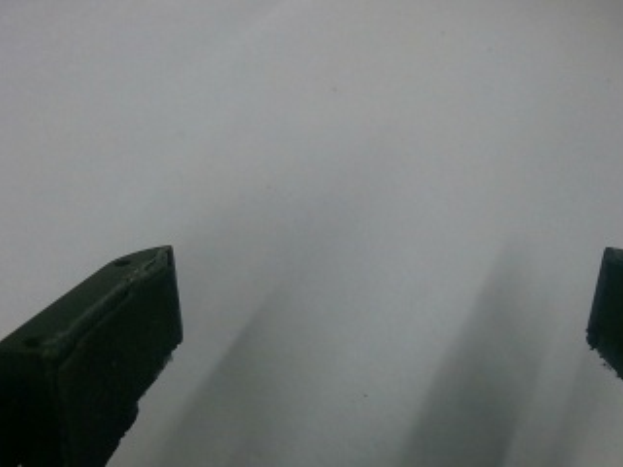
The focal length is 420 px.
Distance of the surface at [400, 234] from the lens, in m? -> 0.135 meters from the camera.
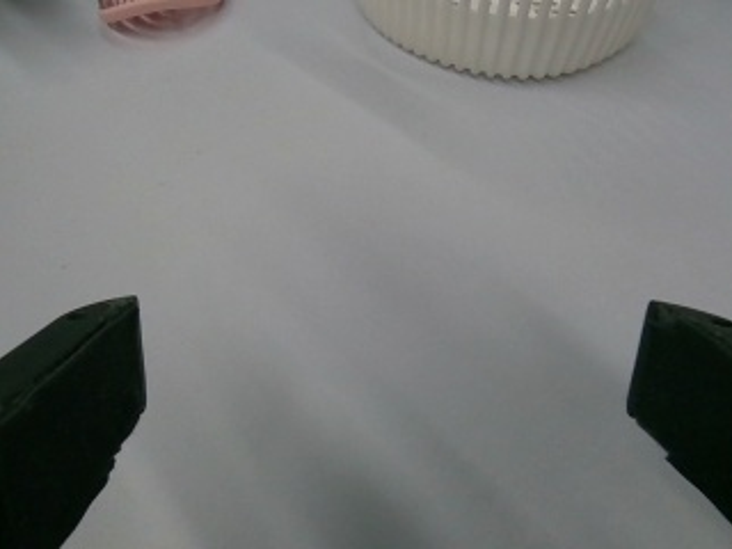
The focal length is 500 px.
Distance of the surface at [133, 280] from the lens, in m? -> 0.175 meters from the camera.
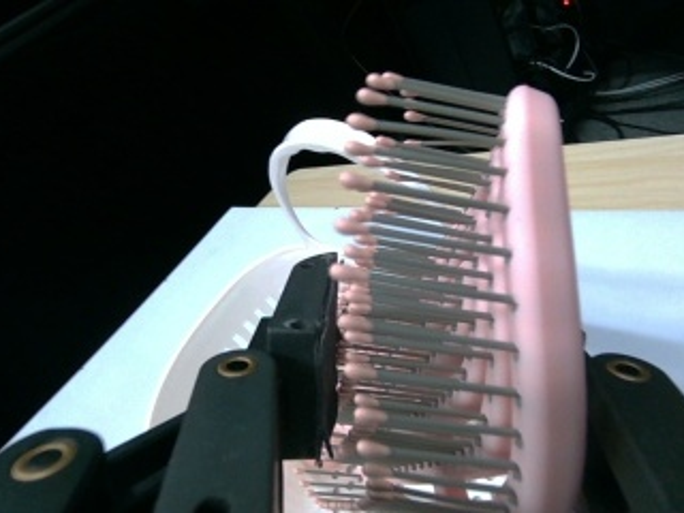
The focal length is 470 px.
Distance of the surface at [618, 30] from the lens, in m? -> 1.311 meters from the camera.
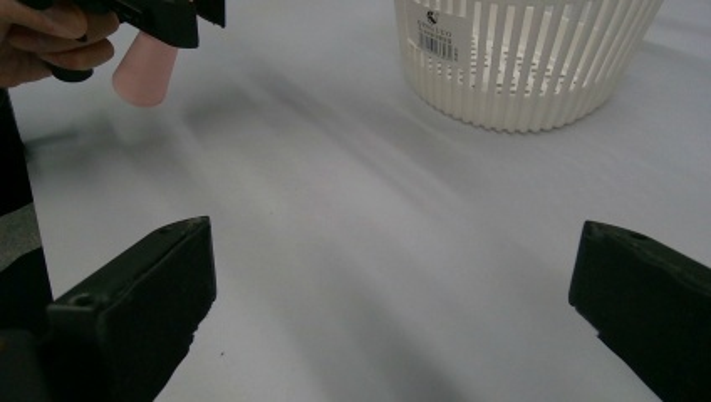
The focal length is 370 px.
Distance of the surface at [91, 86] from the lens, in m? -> 0.377 meters from the camera.
